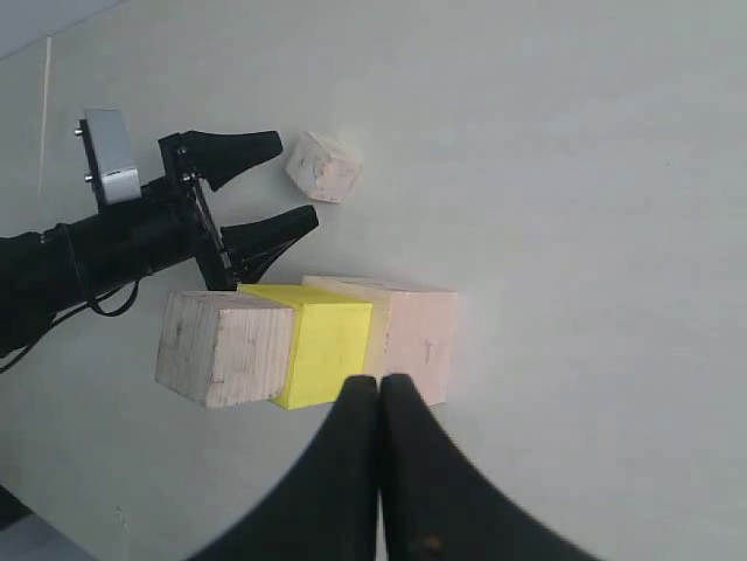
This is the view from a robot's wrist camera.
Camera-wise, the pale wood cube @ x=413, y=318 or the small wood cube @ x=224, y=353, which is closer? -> The small wood cube, it seems.
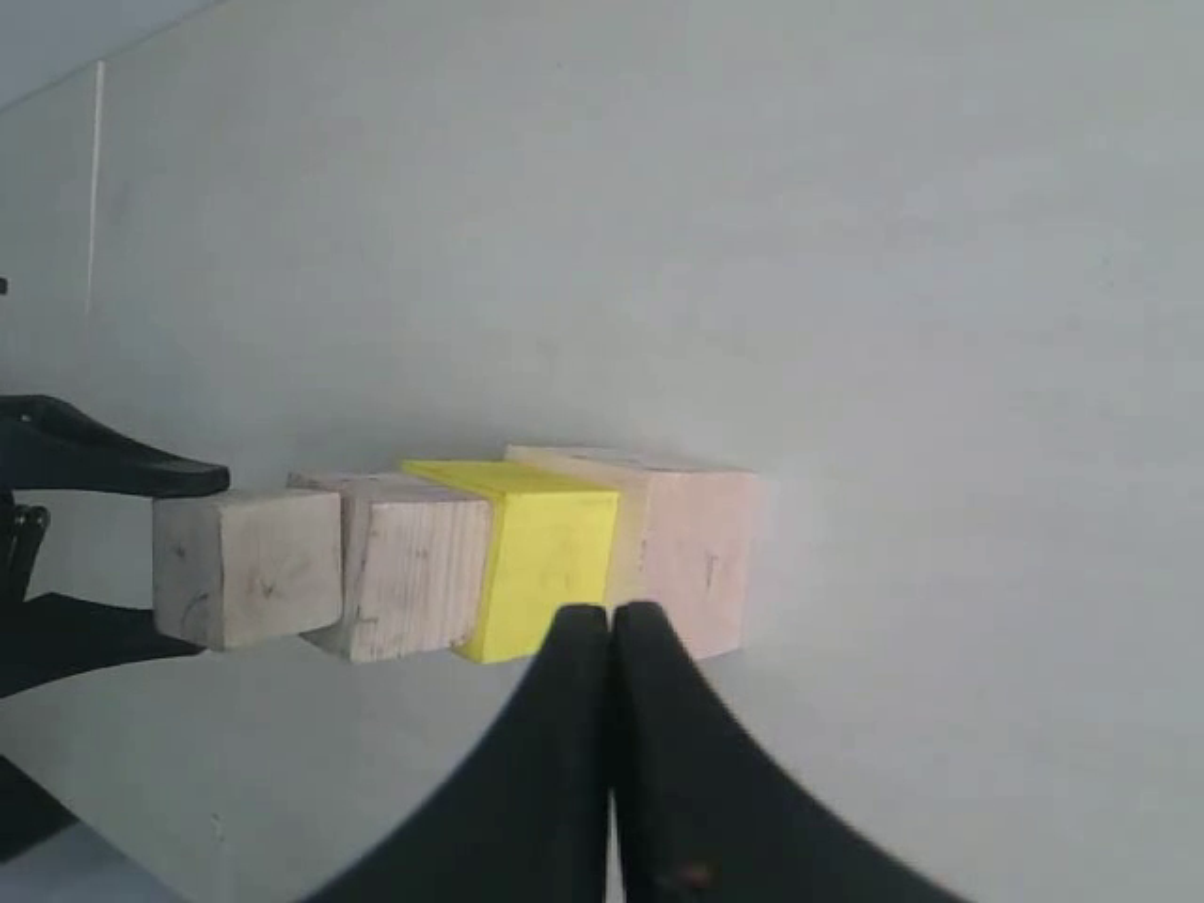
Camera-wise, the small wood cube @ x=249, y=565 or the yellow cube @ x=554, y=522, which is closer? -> The small wood cube, it seems.
